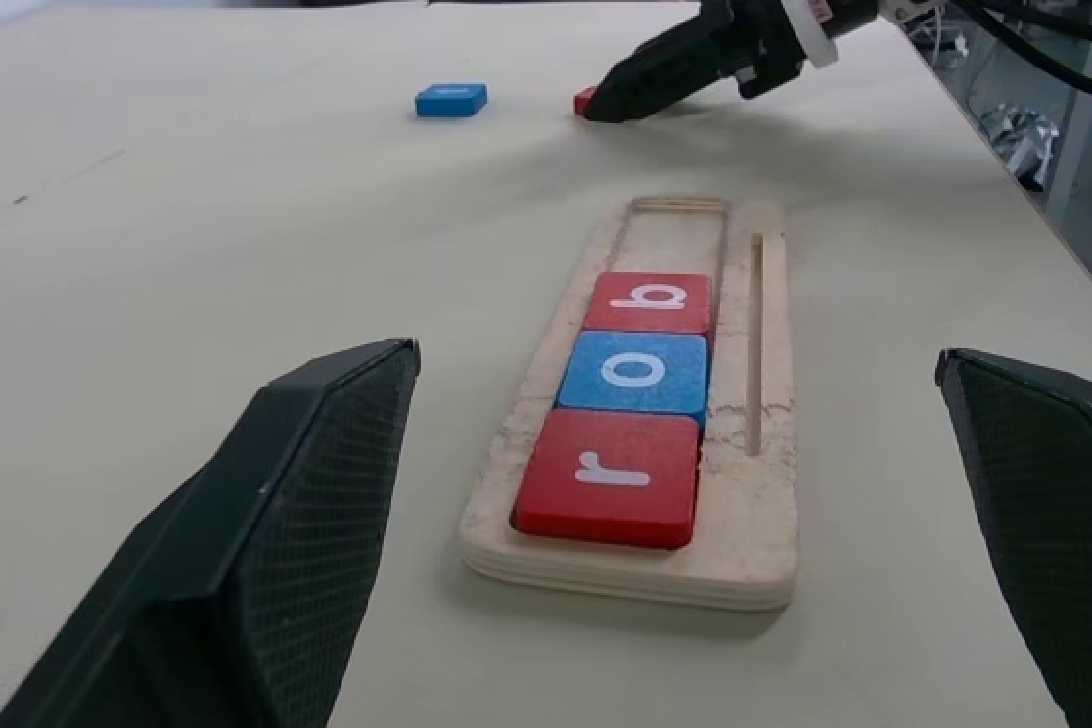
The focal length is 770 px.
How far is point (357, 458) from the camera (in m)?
0.08
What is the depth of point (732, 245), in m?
0.22
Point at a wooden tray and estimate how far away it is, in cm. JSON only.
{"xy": [736, 564], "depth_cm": 12.4}
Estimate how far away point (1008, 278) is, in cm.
21.6
